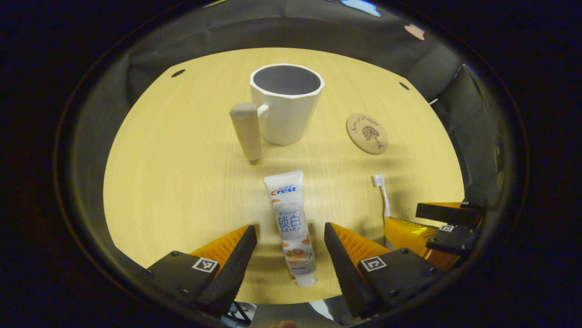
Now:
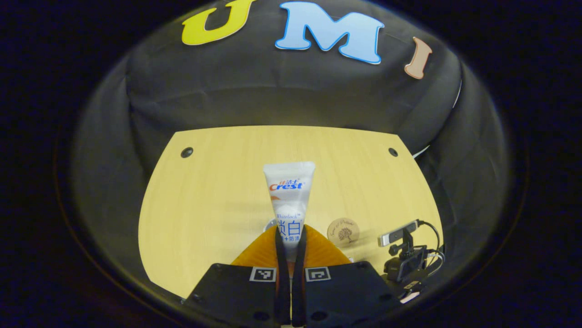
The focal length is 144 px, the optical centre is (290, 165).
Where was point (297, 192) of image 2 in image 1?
moved
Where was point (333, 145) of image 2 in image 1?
[341, 65]
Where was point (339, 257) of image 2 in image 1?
on the gripper
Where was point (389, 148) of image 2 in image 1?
[400, 82]
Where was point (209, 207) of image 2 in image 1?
[189, 107]
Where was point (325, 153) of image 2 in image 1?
[334, 68]
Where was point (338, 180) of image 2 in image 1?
[351, 86]
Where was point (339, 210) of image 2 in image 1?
[360, 111]
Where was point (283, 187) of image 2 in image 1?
moved
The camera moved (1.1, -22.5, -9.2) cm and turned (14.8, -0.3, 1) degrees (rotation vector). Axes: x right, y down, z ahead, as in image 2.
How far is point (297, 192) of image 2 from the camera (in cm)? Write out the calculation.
In image 1: it moved, so can't triangulate
Depth by eye ≈ 10.3 cm
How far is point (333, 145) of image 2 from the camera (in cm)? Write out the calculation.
In image 1: (341, 65)
Lens distortion: too large to triangulate
Depth by eye ≈ 58.7 cm
